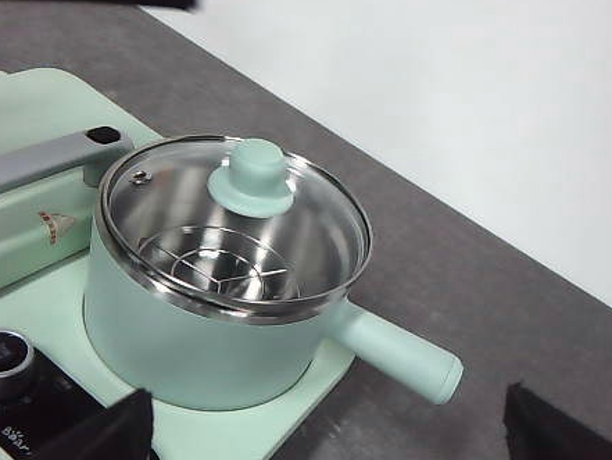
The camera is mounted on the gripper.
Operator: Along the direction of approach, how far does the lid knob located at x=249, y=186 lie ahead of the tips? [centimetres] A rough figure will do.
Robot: 23 centimetres
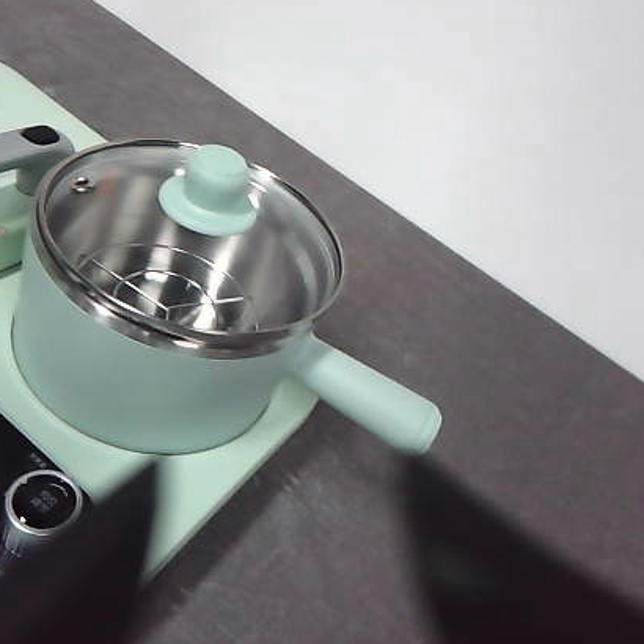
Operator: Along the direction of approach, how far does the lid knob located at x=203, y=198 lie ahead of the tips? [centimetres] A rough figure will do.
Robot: 23 centimetres
